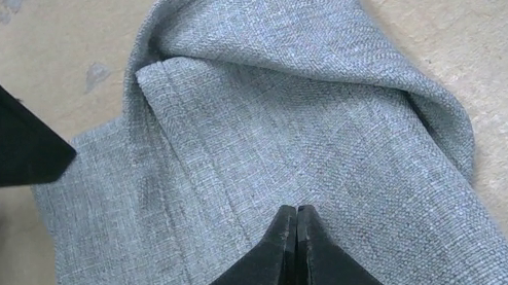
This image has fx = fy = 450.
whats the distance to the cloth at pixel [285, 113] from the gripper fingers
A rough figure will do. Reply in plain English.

4 centimetres from the fingertips.

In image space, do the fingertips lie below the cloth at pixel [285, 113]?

Yes.

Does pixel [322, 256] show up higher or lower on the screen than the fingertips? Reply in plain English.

In the photo, pixel [322, 256] appears lower than the fingertips.

